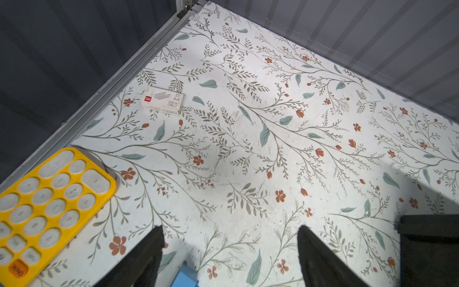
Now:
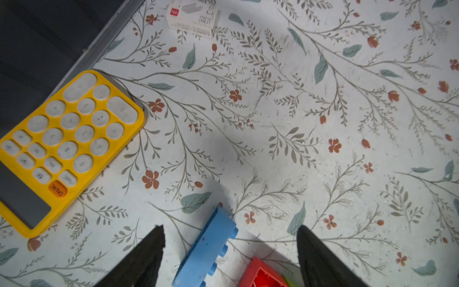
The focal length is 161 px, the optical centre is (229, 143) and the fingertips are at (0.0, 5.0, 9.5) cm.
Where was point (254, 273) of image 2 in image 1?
out of view
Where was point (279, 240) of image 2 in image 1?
out of view
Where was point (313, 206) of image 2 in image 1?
[267, 253]
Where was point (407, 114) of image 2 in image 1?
[331, 165]
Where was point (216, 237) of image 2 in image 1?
out of view
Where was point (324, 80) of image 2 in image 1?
[268, 143]
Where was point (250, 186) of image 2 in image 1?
[212, 240]
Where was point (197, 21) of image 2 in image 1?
[166, 105]
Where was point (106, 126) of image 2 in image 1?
[78, 198]
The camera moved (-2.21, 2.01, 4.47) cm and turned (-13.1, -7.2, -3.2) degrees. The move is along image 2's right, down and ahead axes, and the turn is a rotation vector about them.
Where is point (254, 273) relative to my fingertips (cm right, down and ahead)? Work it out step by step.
Match in image 1: out of view, so can't triangulate
Estimated depth: about 14.1 cm
Right of the camera: about 2.2 cm
Down from the camera: about 10.7 cm
From the fingertips = (right, down, depth) - fingertips = (2.2, 10.7, 14.1) - (0.0, 5.0, 9.5) = (2.2, 5.7, 4.6) cm
Would closing now pinch that exact spot? no
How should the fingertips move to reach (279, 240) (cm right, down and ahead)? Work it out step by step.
Match in image 1: out of view, so can't triangulate
Estimated depth: about 16.6 cm
Right of the camera: about 5.2 cm
Down from the camera: about 9.4 cm
From the fingertips = (right, down, depth) - fingertips = (5.2, 9.4, 16.6) - (0.0, 5.0, 9.5) = (5.2, 4.4, 7.1) cm
Would closing now pinch that exact spot? no
